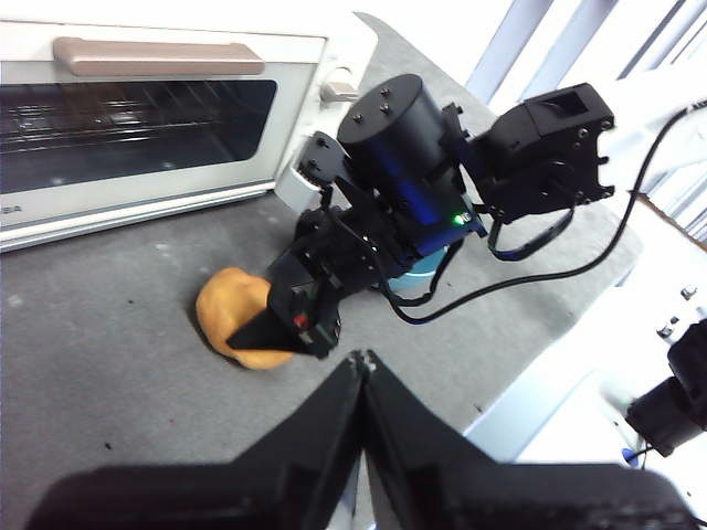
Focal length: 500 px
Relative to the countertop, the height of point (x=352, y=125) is 21.4 cm.
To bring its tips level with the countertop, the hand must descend 26.2 cm.
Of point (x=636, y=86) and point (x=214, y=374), point (x=214, y=374) is lower.
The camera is 36.1 cm above the countertop.
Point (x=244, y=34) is 20.0 cm above the countertop.
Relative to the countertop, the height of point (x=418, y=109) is 24.5 cm.
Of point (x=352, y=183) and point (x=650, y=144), point (x=352, y=183) is lower.
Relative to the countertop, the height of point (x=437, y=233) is 17.3 cm.
